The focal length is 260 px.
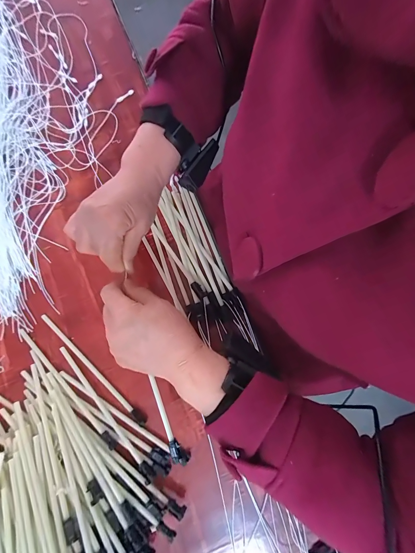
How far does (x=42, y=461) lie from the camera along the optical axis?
0.305 meters

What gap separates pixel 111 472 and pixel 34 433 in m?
0.103

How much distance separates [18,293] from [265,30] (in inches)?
15.57

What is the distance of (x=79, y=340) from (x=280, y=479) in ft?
0.942

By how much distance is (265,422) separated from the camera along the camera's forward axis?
225 mm

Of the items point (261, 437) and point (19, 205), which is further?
point (19, 205)

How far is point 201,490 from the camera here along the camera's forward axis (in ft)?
1.078

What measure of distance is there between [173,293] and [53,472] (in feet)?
0.812

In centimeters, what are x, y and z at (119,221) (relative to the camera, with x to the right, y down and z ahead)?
(-9.1, -5.7, 27.3)

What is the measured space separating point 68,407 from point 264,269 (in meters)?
0.300

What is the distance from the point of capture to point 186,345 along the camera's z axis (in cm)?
25.4

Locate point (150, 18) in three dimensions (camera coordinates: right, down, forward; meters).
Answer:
(-0.285, -1.298, 1.324)

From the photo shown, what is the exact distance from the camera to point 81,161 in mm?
407

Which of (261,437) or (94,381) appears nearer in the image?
(261,437)

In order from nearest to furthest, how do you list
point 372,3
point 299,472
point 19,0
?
1. point 372,3
2. point 299,472
3. point 19,0

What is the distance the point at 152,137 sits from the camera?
0.303m

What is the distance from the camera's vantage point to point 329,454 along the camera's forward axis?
20.9 centimetres

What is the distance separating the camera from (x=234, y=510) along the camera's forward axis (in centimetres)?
32.2

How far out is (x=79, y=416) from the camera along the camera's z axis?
33.0 cm

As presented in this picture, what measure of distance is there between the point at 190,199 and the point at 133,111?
0.176 m

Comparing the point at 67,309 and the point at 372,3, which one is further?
the point at 67,309

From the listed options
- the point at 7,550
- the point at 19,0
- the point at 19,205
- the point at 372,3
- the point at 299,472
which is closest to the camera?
the point at 372,3

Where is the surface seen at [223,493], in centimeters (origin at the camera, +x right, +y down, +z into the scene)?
(2.0, 27.0, 32.7)
